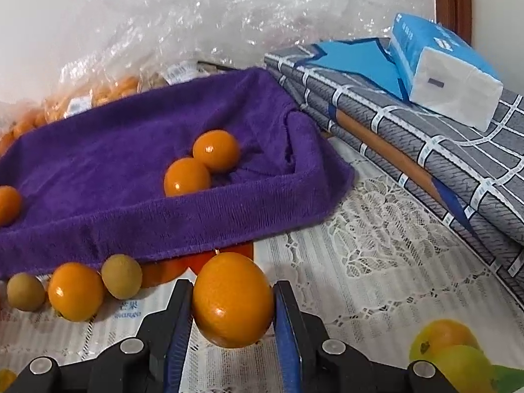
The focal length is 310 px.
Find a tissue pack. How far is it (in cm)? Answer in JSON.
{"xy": [445, 77], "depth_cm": 18.8}
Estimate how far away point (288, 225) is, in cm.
17.3
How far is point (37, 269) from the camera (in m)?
0.182
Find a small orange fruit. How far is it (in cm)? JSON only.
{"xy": [233, 298], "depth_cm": 10.2}
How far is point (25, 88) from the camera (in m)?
0.439
